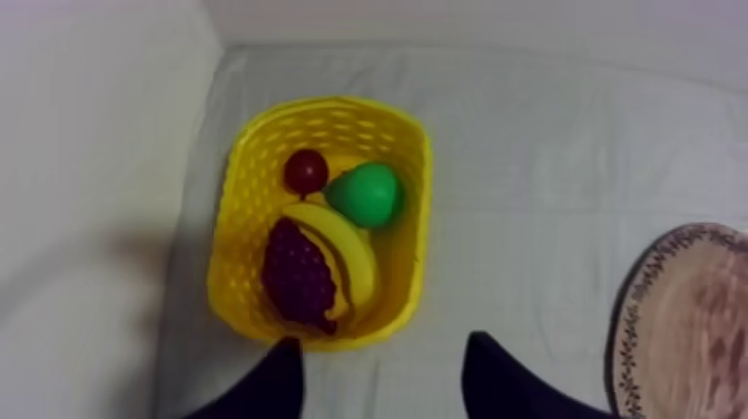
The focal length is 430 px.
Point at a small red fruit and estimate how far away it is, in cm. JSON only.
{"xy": [305, 173], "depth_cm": 43.9}
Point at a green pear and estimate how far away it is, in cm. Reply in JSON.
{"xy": [365, 195], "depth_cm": 41.3}
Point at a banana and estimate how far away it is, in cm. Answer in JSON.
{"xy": [348, 255], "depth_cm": 41.2}
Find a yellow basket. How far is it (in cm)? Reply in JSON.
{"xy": [417, 240], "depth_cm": 37.7}
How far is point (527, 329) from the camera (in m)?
0.435
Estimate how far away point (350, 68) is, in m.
0.529
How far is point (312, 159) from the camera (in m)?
0.440
